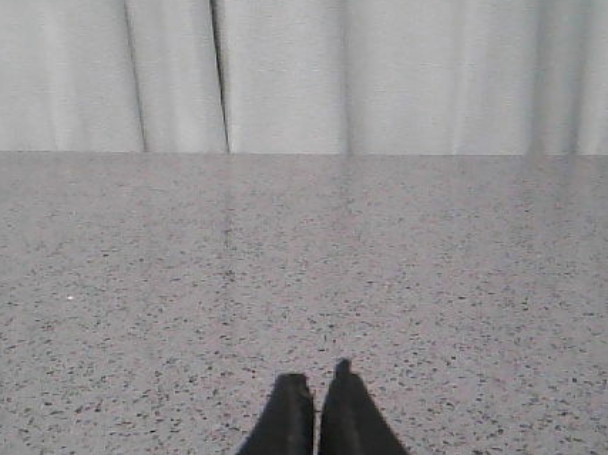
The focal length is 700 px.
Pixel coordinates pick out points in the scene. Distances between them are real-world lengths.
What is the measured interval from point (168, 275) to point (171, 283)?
0.011 metres

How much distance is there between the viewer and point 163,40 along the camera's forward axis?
0.579 metres

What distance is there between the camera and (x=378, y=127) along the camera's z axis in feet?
2.042

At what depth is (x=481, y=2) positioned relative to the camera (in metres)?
0.547

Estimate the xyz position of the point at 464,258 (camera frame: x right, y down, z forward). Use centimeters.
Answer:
(9.4, 1.8, 40.8)

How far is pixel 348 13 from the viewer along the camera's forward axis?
0.591 metres

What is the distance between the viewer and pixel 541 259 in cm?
40.6

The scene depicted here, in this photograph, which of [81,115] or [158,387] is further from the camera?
[81,115]

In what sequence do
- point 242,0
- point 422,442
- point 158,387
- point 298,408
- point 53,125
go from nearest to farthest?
point 298,408, point 422,442, point 158,387, point 242,0, point 53,125

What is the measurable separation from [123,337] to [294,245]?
13.3 centimetres

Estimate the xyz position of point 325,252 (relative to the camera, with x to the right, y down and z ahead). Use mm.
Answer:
(13, 15, 416)

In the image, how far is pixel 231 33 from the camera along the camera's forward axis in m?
0.571

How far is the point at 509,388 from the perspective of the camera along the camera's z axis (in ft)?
0.942

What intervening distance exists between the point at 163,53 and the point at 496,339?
1.263 feet

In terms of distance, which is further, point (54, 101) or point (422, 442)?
point (54, 101)

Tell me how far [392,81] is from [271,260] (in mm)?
265

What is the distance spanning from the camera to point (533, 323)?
0.338 metres

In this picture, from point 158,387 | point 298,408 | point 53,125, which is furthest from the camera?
point 53,125

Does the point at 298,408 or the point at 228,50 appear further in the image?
the point at 228,50

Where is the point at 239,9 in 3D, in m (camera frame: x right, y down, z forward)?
(-0.051, -0.175, 0.563)

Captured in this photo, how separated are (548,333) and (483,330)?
0.030 m

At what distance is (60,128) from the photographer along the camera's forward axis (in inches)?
23.86

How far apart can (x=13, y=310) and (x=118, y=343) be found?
0.221ft
